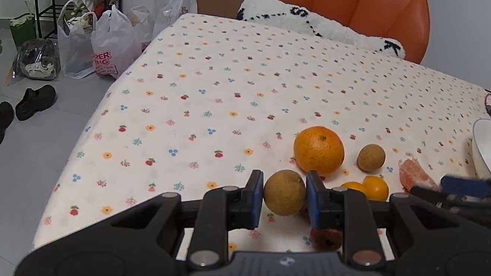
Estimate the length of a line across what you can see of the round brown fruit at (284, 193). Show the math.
True size ~ 2.5 cm
Endpoints: (284, 170), (284, 215)
Apparent size = 215 - 170 = 45 px
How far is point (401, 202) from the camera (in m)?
0.10
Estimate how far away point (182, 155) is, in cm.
20.9
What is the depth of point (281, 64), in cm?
36.7
